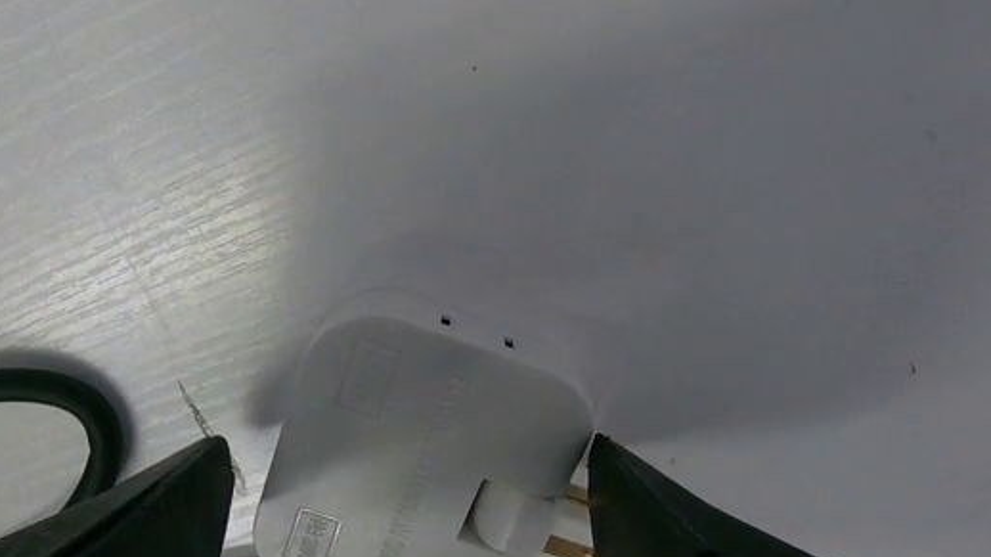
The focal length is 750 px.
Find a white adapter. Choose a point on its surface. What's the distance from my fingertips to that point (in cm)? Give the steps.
Where the fingertips would meet: pixel (405, 455), depth ~ 14.9 cm
White adapter: pixel (437, 431), depth ~ 14.1 cm
Ahead = object depth - fingertip depth = 14.1 - 14.9 = -0.8 cm
Right of the fingertips ~ 0.6 cm
Down from the fingertips ~ -0.5 cm
Straight-line distance = sqrt(ahead**2 + right**2 + down**2) = sqrt((-0.8)**2 + 0.6**2 + (-0.5)**2) = 1.1 cm
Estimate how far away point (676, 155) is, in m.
0.133
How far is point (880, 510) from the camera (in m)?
0.157
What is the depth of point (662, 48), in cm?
12.7
